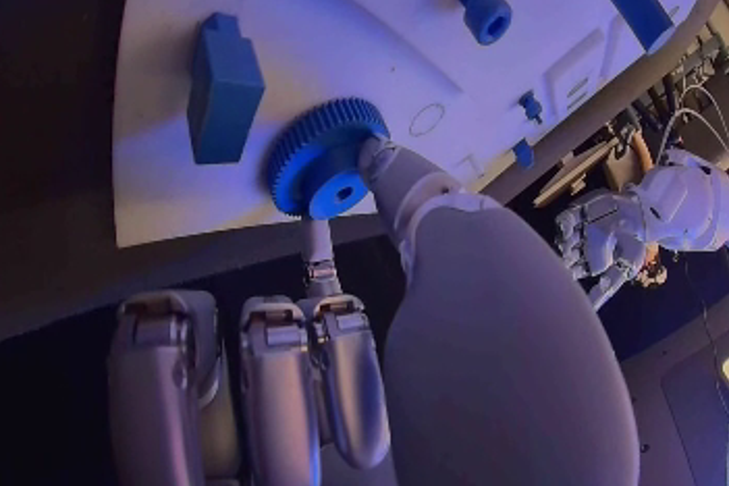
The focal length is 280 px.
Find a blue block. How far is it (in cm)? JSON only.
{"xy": [223, 88], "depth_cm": 4.6}
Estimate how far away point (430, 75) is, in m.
0.118
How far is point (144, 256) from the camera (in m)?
0.112
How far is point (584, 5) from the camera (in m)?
0.109
